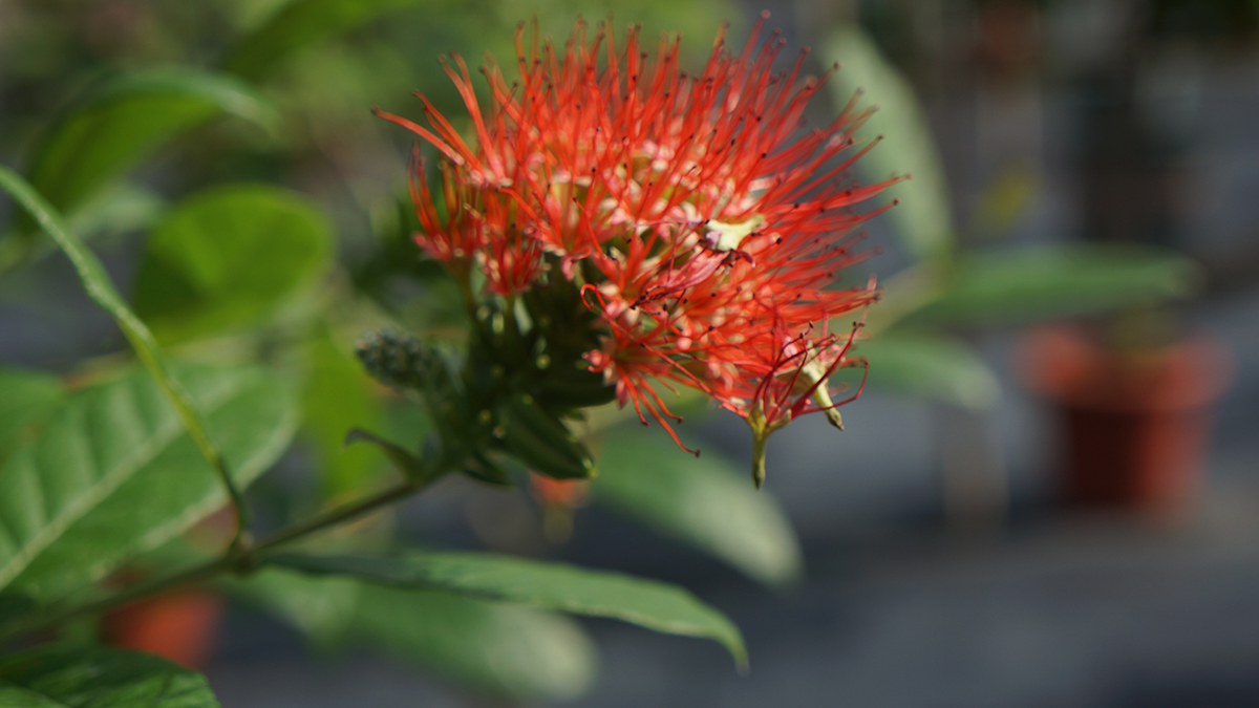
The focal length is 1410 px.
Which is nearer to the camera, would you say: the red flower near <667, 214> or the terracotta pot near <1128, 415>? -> The red flower is nearer the lens.
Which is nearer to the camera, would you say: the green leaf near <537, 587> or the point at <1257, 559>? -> The green leaf near <537, 587> is nearer the lens.
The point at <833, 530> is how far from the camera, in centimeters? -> The point at <833, 530> sits about 119.7 cm away.
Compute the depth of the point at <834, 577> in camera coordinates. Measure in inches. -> Maybe 43.8 in.
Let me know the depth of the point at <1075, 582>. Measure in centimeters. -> I'd estimate 108.0 cm.
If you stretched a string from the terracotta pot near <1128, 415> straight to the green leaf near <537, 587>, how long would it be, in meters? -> It comes to 1.011 m.
